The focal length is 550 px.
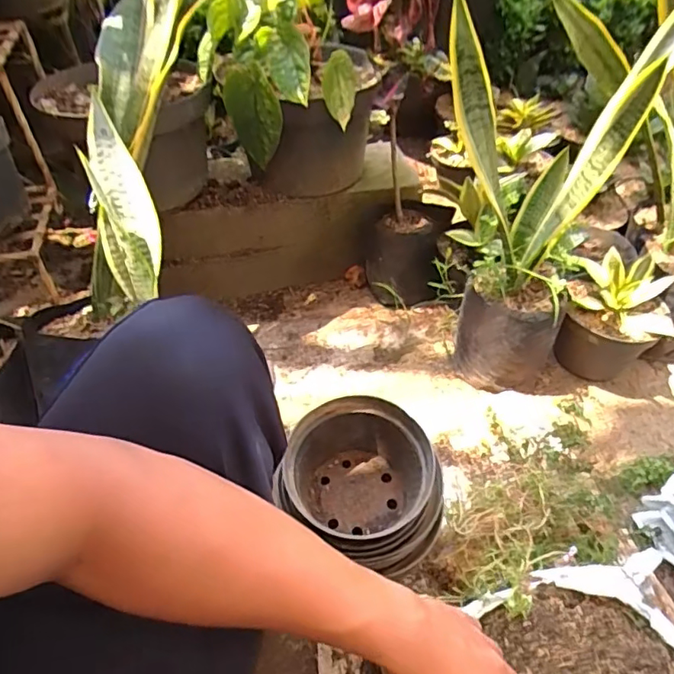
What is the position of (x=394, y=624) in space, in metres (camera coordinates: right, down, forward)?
(0.040, 0.198, 0.369)

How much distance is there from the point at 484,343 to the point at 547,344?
10.1cm

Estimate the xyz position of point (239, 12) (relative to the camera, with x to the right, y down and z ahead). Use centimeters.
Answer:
(-15.6, -52.4, 91.1)

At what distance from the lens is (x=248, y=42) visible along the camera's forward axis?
0.87 metres

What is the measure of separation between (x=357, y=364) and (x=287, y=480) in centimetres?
42.7

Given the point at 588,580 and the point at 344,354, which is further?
the point at 344,354

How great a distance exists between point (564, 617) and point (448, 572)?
14.5cm

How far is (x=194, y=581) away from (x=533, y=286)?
2.333ft

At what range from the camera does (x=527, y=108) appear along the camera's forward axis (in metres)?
1.30

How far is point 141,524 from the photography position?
290 millimetres

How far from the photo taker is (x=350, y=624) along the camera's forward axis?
35.1cm

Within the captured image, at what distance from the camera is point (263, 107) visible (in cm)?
84.2

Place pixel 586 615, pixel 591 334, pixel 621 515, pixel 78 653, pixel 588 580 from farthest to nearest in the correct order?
pixel 591 334 > pixel 621 515 > pixel 588 580 > pixel 586 615 > pixel 78 653

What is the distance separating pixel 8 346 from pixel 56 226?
518mm

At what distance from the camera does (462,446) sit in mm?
837

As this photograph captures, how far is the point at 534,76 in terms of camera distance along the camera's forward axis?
56.25 inches

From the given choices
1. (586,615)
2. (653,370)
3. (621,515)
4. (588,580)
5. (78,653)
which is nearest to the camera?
(78,653)

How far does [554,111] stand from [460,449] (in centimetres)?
96.6

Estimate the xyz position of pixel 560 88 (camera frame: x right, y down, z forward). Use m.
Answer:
(0.581, -0.646, 1.417)

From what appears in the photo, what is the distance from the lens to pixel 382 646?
361mm

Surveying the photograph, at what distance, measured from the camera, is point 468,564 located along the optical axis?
0.66 meters

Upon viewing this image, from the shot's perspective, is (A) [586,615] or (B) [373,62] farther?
(B) [373,62]

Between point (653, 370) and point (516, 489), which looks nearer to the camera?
point (516, 489)
